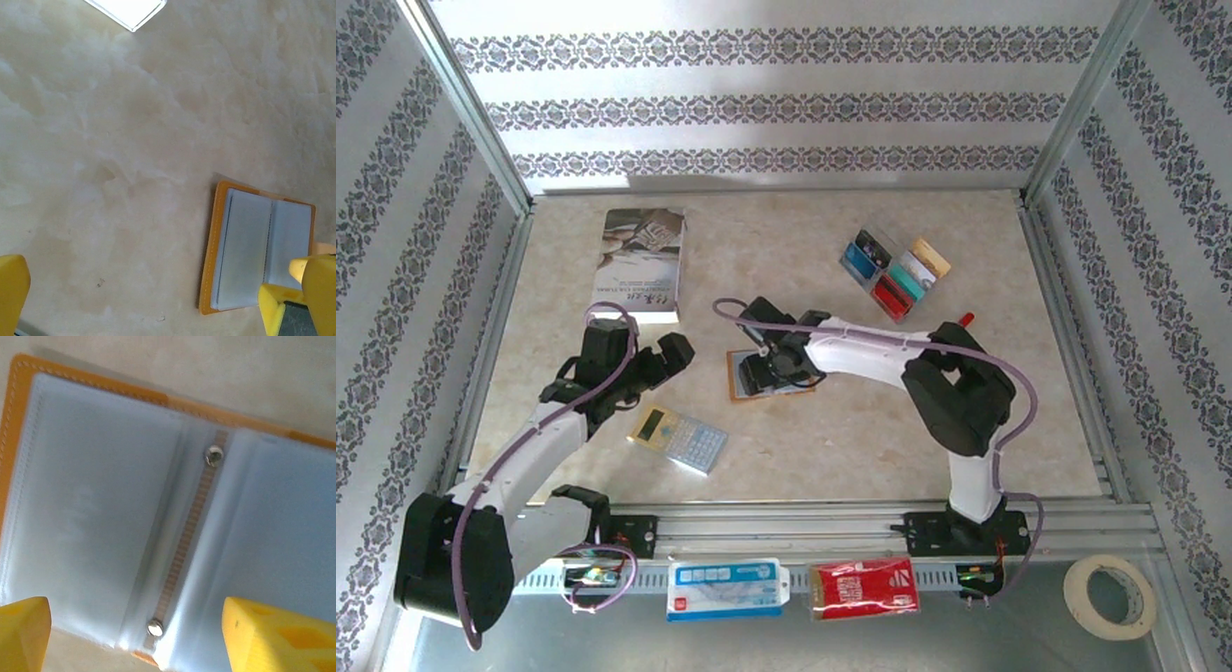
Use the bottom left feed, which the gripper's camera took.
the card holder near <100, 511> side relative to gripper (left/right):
left
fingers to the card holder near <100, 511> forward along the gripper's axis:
0.9 inches
